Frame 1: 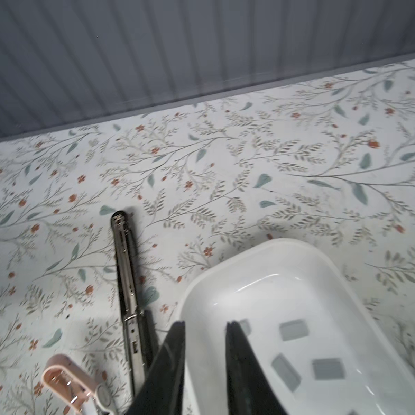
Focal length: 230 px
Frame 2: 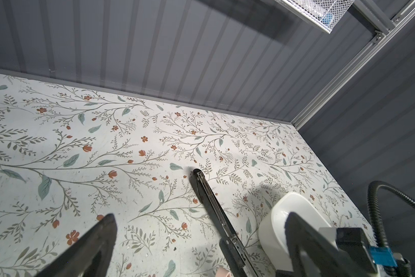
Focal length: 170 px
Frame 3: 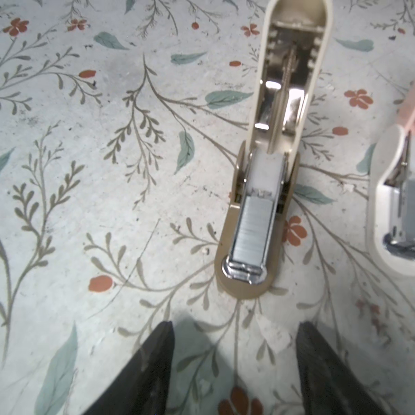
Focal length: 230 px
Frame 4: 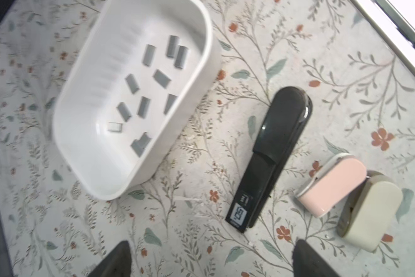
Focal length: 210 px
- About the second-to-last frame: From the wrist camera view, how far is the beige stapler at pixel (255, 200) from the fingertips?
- I'd put it at 5.2 centimetres.
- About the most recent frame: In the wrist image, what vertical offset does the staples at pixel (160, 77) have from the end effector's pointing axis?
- About 1.8 centimetres up.
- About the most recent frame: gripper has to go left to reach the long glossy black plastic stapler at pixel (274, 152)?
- no
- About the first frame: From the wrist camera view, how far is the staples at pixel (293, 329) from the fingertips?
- Looks like 20.2 centimetres.
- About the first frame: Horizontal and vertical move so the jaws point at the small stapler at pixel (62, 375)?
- Shift 14.4 centimetres left and 16.7 centimetres down.
